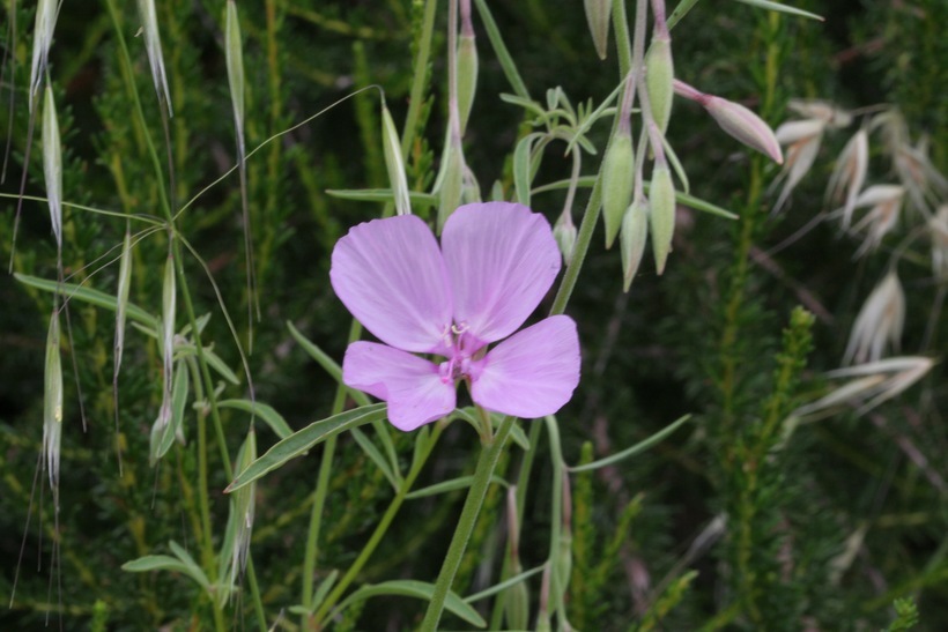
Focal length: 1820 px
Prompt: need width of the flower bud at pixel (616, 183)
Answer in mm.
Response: 4 mm.

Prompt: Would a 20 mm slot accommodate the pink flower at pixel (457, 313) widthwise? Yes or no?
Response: No.

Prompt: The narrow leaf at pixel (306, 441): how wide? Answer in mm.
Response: 3 mm.

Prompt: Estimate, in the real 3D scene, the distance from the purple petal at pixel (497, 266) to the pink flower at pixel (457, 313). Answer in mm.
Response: 11 mm.

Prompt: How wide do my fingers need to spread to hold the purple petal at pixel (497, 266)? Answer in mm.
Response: 18 mm.

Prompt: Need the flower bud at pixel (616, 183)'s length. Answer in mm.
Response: 18 mm.

